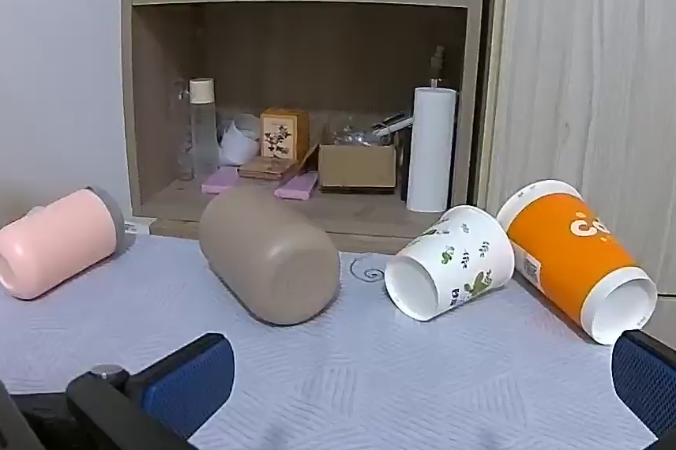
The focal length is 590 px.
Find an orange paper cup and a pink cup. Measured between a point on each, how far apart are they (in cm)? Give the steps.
Orange paper cup: pixel (570, 257), depth ~ 42.1 cm
Pink cup: pixel (53, 243), depth ~ 39.2 cm
Offset across the image ~ 39.3 cm
Depth offset = 42.1 - 39.2 = 2.9 cm
Straight-line distance = sqrt(offset across the image**2 + depth offset**2) = sqrt(39.3**2 + 2.9**2) = 39.4 cm
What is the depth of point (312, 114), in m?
1.031
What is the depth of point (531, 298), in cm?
46.3
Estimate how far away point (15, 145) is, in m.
1.151
